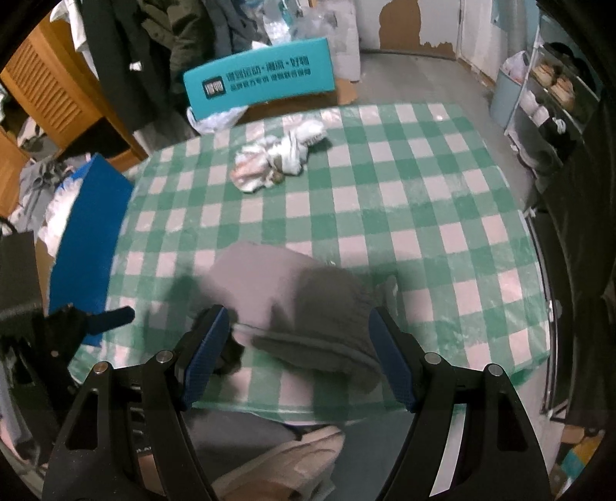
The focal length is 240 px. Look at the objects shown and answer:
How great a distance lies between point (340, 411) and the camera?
164mm

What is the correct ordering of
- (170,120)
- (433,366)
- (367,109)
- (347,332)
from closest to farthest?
(433,366) → (347,332) → (367,109) → (170,120)

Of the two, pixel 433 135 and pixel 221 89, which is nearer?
pixel 433 135

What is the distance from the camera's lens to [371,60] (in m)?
1.055

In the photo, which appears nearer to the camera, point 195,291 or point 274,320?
point 274,320

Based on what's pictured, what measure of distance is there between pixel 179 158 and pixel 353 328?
379mm

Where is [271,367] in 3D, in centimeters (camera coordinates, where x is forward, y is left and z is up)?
(20.3, 2.5, -11.1)

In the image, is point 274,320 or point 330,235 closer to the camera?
point 274,320

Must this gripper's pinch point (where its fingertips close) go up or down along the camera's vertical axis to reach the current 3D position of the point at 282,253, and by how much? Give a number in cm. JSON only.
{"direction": "up", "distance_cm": 3.3}

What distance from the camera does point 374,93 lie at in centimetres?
89.9

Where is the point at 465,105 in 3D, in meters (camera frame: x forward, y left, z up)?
(0.784, -0.818, 0.702)

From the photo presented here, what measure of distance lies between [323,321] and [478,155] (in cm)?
30.5

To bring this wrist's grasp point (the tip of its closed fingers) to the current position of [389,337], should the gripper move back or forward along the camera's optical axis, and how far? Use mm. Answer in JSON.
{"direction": "back", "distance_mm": 39}

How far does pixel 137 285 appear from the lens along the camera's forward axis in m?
0.274

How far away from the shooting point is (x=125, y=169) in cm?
81.4

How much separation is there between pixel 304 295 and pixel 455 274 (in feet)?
0.542

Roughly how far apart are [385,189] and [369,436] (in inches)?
15.61

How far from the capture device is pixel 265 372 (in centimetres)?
20.0

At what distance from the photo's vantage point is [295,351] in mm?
173

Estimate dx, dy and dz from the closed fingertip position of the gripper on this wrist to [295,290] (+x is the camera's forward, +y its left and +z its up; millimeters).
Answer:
(56, 3, 5)

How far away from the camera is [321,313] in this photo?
0.171m

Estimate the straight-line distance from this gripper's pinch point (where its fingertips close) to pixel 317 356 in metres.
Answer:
0.059

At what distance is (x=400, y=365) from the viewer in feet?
0.247

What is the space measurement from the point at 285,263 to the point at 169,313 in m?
0.171

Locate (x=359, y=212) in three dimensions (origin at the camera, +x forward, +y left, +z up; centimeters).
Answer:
(27.1, -7.2, 4.4)

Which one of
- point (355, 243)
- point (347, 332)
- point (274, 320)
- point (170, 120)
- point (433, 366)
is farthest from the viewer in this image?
point (170, 120)
